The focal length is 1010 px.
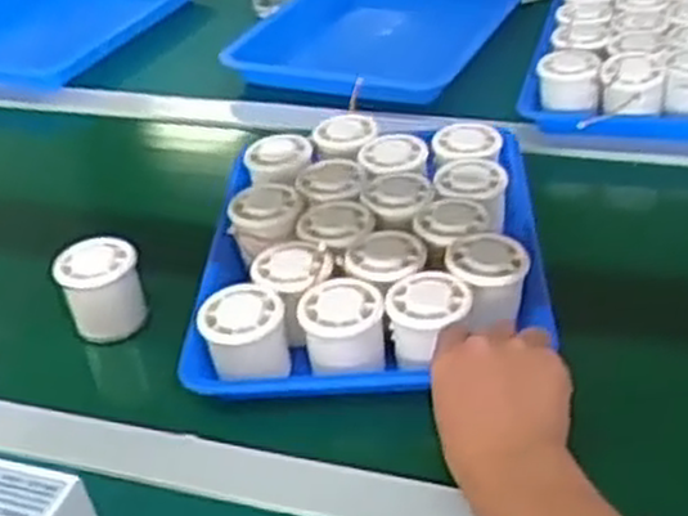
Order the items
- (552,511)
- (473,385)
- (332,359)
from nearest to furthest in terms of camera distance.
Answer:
(552,511), (473,385), (332,359)

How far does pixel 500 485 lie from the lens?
0.526 metres

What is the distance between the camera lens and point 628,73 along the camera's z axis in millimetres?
901

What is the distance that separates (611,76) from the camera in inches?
35.89

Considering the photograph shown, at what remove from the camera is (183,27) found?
1379 mm

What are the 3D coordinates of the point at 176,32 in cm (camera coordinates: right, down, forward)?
(-22.6, -30.5, 138.3)

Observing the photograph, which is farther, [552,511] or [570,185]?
[570,185]

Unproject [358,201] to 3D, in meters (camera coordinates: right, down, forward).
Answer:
(0.011, -0.044, 0.783)

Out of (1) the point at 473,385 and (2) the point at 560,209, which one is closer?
(1) the point at 473,385

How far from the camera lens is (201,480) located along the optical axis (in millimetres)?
633

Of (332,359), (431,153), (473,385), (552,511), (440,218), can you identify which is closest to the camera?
(552,511)

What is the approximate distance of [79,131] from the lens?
112.64 inches

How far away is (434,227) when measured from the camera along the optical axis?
0.743 meters

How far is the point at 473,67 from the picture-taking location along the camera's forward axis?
3.434ft

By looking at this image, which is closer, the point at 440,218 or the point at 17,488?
the point at 17,488

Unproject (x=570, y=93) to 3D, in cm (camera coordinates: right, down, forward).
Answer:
(21.1, -15.3, 93.4)

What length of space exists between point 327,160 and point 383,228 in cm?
11.7

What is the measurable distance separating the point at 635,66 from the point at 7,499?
65.8cm

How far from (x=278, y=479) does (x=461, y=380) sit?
4.99 inches

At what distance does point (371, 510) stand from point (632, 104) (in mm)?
503

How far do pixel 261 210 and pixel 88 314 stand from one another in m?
0.152

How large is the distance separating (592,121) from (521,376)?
406mm

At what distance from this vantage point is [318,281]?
2.320 feet
